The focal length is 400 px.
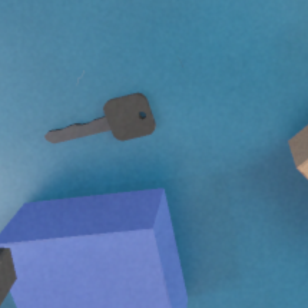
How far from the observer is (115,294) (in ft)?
0.671

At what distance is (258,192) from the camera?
206 mm

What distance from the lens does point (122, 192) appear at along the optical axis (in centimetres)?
21.8

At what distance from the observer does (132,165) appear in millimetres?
210
